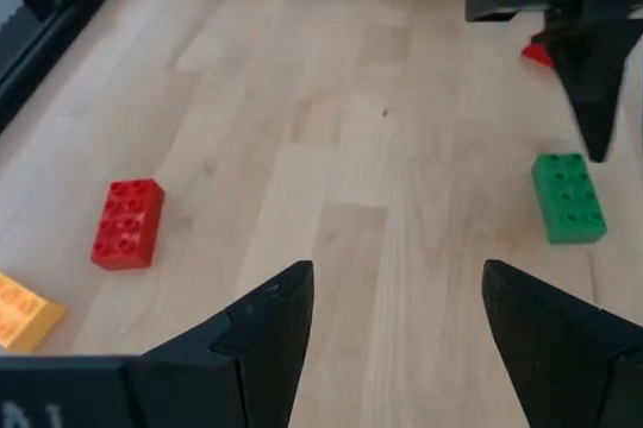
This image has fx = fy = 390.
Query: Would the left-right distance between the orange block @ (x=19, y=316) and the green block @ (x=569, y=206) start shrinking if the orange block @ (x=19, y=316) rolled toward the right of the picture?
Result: yes
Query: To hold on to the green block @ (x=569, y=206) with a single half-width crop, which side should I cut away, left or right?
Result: left
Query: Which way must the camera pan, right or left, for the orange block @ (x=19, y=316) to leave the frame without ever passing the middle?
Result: right
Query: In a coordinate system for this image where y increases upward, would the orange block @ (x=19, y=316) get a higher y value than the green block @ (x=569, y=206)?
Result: no
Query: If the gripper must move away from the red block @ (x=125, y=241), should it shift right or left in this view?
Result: right
